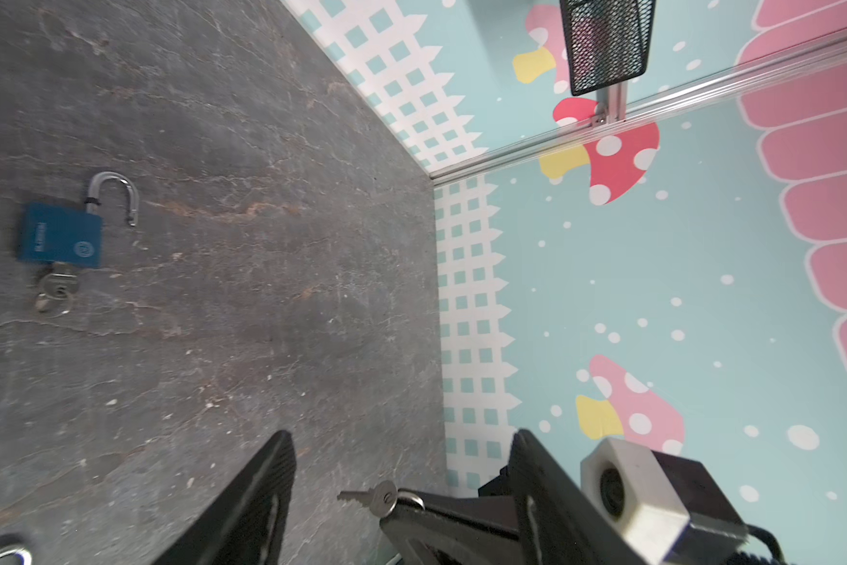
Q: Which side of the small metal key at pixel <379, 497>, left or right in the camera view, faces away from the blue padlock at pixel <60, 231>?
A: Right.
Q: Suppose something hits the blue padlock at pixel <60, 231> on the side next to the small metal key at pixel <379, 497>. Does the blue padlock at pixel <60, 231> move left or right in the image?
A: Left.
